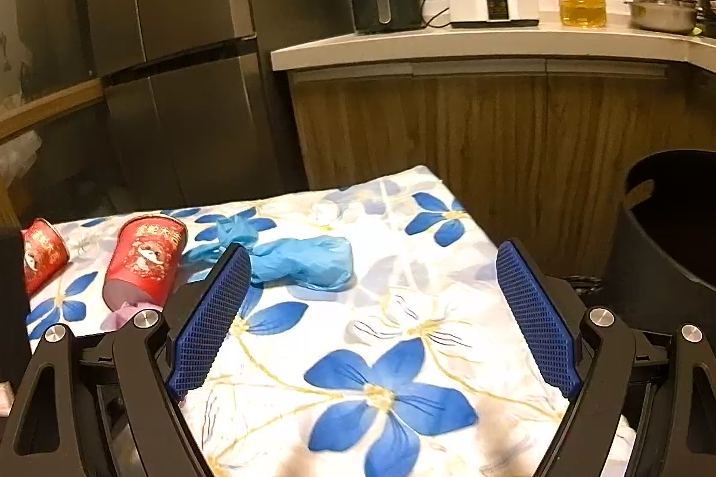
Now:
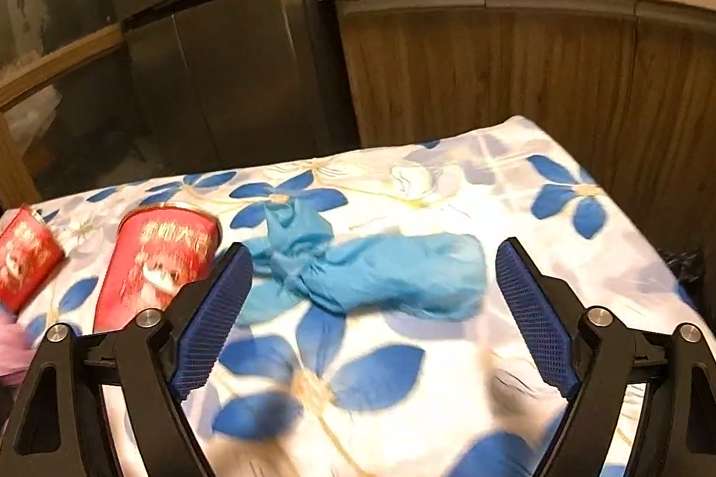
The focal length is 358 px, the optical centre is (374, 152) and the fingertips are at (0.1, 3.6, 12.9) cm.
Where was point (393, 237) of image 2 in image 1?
[294, 239]
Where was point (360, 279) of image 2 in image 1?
[271, 261]
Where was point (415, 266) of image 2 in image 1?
[302, 252]
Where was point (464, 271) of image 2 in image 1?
[334, 257]
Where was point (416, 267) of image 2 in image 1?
[303, 252]
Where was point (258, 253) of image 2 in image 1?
[211, 250]
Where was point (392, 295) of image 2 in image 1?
[289, 271]
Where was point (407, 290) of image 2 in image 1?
[297, 267]
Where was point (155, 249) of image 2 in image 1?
[147, 239]
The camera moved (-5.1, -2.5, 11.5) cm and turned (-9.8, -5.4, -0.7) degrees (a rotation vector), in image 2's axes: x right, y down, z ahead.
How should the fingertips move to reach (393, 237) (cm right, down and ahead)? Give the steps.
In image 1: (294, 239)
Lens distortion: too large to triangulate
Estimated depth ~ 19.5 cm
Right of the camera = (x - centre x) * depth / focal length = (393 - 374) * 19.5 / 358 = 1.0 cm
Down from the camera = (y - centre y) * depth / focal length = (237 - 152) * 19.5 / 358 = 4.6 cm
From the fingertips = (right, down, depth) - fingertips = (1.0, 4.6, 19.5) - (0.1, 3.6, 12.9) = (0.9, 1.0, 6.6) cm
Is that point where the fingertips would close? no
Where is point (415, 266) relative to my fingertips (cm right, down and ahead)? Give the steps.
In image 1: (302, 252)
Lens distortion: small
With the camera's turn undone = (302, 252) rotated by (9.8, 5.4, 0.7) degrees = (338, 187)
Shift in y = 187 - 266 = -79 px
Pixels from centre = 187 - 152 = 35 px
Depth = (focal length * move down - pixels from centre * move ahead) / shift = (358 * (-2.5) - 35 * 11.5) / (-79) = (-895 - 402.5) / (-79) = -1297.5 / (-79) = 16.4 cm
Right of the camera ~ 2.0 cm
Down from the camera ~ 5.5 cm
From the fingertips = (right, down, depth) - fingertips = (2.0, 5.5, 16.4) - (0.1, 3.6, 12.9) = (1.9, 1.9, 3.5) cm
Is that point where the fingertips would close? no
